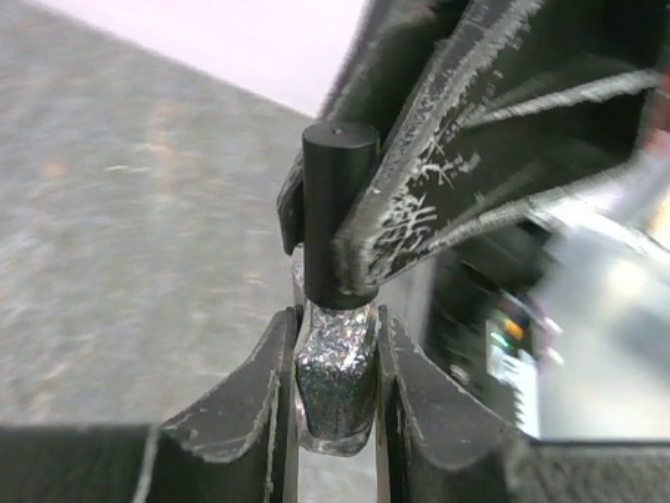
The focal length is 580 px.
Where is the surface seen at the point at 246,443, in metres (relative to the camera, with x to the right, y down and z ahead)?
(-0.010, 0.022, 0.068)

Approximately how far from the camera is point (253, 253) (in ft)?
1.83

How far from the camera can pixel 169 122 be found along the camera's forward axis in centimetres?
65.9

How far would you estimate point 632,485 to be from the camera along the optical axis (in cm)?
3.2

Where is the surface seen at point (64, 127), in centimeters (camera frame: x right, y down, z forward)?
(-27.7, -12.6, 59.6)

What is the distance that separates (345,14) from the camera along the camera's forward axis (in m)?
0.72

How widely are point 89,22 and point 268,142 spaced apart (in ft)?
1.07

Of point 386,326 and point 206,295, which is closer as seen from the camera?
point 386,326

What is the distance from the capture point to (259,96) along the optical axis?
75.4cm

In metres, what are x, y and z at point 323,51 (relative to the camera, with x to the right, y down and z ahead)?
(-0.015, -0.260, 0.751)

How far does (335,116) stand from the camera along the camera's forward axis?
11.6 cm

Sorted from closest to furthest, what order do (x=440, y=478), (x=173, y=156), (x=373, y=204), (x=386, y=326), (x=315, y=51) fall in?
(x=440, y=478) → (x=373, y=204) → (x=386, y=326) → (x=173, y=156) → (x=315, y=51)

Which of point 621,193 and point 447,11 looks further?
point 621,193

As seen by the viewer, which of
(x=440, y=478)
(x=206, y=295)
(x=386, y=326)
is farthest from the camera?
(x=206, y=295)

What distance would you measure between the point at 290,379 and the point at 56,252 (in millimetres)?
446

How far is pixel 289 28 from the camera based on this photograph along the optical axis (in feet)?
2.43

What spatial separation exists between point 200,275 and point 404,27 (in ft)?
1.42

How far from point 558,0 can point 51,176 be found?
0.53 metres

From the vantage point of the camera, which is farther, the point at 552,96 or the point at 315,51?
the point at 315,51

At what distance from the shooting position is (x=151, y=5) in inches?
29.76

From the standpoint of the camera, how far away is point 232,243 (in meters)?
0.56

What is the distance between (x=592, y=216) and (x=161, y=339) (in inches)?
24.33

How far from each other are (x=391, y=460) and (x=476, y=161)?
0.06 meters
